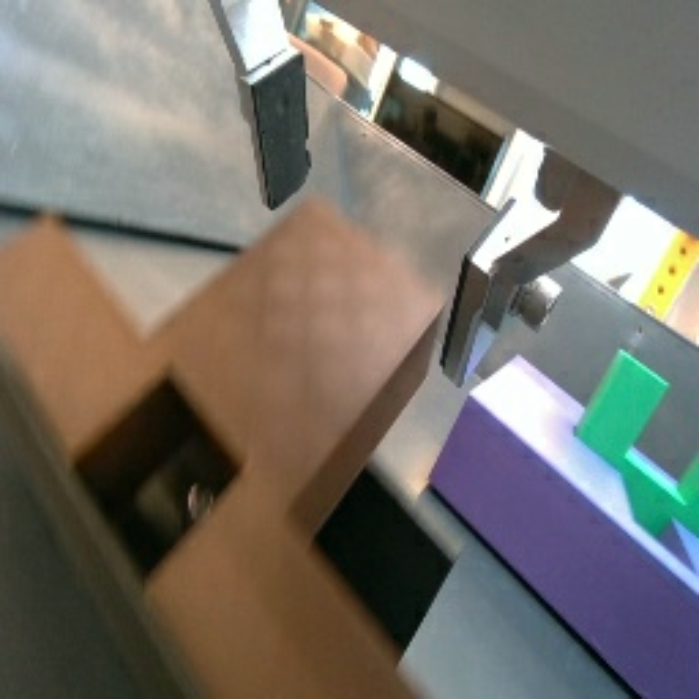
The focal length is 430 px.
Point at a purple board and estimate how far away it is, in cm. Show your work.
Position in the image: (514, 465)
Edge pixels: (537, 591), (627, 501)
Span in the image = √((627 − 537)² + (591 − 501)²) = 127 px
Actual span ≈ 6.7 cm
Distance from the camera = focal length × actual span ÷ span in the image = 430 × 6.7 ÷ 127 = 22.7 cm
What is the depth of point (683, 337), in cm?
46.0
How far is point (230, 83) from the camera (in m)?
0.418
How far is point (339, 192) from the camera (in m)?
0.583
